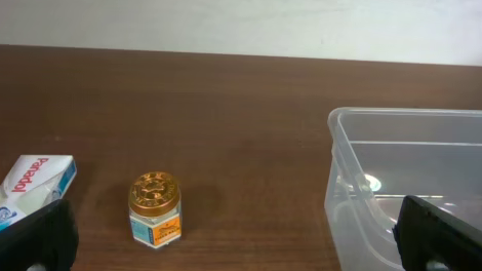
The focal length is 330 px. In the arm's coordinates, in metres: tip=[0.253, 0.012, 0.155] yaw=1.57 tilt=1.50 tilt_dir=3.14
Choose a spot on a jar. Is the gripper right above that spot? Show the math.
Jar: at (155, 210)
Where the gripper would land: below the picture
Error right in the picture ≈ -0.058 m
Error up in the picture ≈ 0.109 m
Picture right, in the arm's axes = (cos(yaw), sin(yaw)) = (cos(1.57), sin(1.57)) = (0.001, 1.000)
Picture up, in the arm's axes = (-sin(yaw), cos(yaw)) = (-1.000, 0.001)
Move = error right · picture right + error up · picture up = -0.058 · (0.001, 1.000) + 0.109 · (-1.000, 0.001) = (-0.109, -0.058) m
New position = tip + move = (0.253, 0.012) + (-0.109, -0.058) = (0.144, -0.046) m
Distance to move = √((-0.109)² + (-0.058)²) = 0.123 m
Lined up (within 0.02 m)? 0.123 ≥ 0.02, so no
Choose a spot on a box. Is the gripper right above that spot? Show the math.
Box: at (18, 200)
Where the gripper would land: below the picture
Error right in the picture ≈ -0.173 m
Error up in the picture ≈ 0.124 m
Picture right, in the arm's axes = (cos(yaw), sin(yaw)) = (cos(1.57), sin(1.57)) = (0.001, 1.000)
Picture up, in the arm's axes = (-sin(yaw), cos(yaw)) = (-1.000, 0.001)
Move = error right · picture right + error up · picture up = -0.173 · (0.001, 1.000) + 0.124 · (-1.000, 0.001) = (-0.124, -0.173) m
New position = tip + move = (0.253, 0.012) + (-0.124, -0.173) = (0.129, -0.161) m
Distance to move = √((-0.124)² + (-0.173)²) = 0.213 m
Lined up (within 0.02 m)? 0.213 ≥ 0.02, so no
